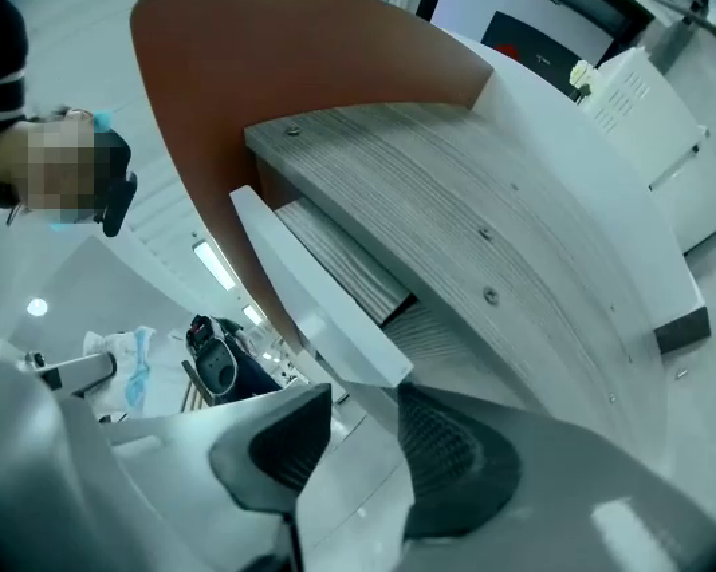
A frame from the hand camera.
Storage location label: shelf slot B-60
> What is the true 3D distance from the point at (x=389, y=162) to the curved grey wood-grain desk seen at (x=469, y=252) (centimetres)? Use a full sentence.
The actual distance between the point at (x=389, y=162) and the curved grey wood-grain desk seen at (x=469, y=252) is close to 6.4 centimeters.
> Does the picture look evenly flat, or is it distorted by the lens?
It is strongly distorted, with straight edges bent into curves as by a wide-angle lens.
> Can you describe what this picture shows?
A wide-angle view from a gripper with dark ridged fingertips shows grey wood-grain furniture with a reddish-brown panel, a person with a blurred face at the left, and white equipment in a bright room.
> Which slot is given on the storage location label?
Slot B-60
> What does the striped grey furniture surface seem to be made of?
It seems to be wood or a wood-look laminate.
